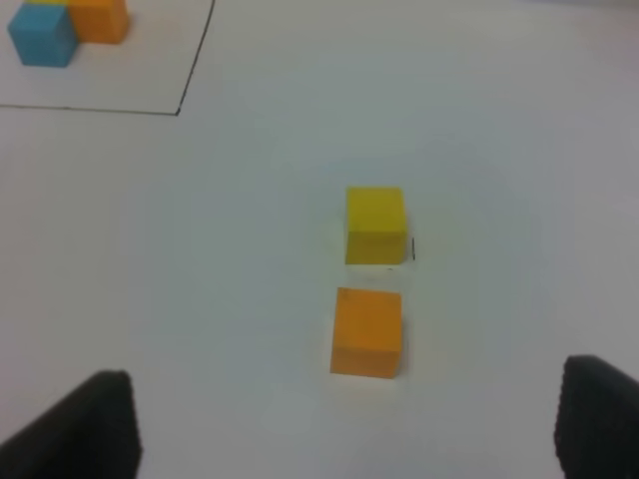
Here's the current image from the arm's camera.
Relative to the camera, pixel (327, 136) sits at a depth of 51.4 centimetres.
The distance from the camera to pixel (489, 78) is 56.5 centimetres.
Looking through the camera, pixel (78, 335) is about 39.1 centimetres away.
Comparing how far pixel (408, 98) and pixel (581, 398) are from the camera, the farther is pixel (408, 98).
